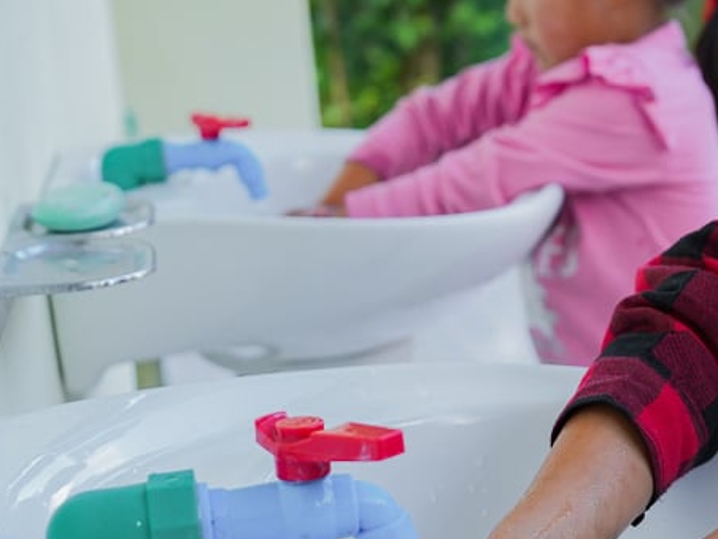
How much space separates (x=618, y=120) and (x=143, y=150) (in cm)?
49

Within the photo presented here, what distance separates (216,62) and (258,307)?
168 centimetres

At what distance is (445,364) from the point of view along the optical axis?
0.79 meters

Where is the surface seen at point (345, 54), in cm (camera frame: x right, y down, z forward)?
(-4, -72, 470)

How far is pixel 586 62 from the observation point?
142 centimetres

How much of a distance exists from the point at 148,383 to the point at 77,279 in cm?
51

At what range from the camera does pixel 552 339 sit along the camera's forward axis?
4.86 ft

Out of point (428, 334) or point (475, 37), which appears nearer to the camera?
point (428, 334)

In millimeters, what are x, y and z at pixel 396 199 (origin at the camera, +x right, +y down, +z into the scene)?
(36, -66, 1325)

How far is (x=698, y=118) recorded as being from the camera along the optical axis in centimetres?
144

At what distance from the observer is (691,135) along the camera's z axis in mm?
1421

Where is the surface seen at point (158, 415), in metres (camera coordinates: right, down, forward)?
(-0.10, 0.07, 0.72)

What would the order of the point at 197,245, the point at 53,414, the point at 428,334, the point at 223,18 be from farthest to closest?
1. the point at 223,18
2. the point at 428,334
3. the point at 197,245
4. the point at 53,414

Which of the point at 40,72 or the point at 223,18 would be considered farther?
the point at 223,18

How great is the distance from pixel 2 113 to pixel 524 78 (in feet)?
2.65

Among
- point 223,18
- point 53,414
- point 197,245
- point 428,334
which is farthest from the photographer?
point 223,18

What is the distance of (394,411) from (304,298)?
0.31 m

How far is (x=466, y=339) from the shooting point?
167 cm

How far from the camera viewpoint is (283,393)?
75 centimetres

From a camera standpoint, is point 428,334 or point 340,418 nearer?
point 340,418

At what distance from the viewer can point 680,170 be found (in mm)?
1409

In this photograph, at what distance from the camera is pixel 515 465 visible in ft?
2.50

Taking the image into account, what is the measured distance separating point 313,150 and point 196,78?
4.00 feet
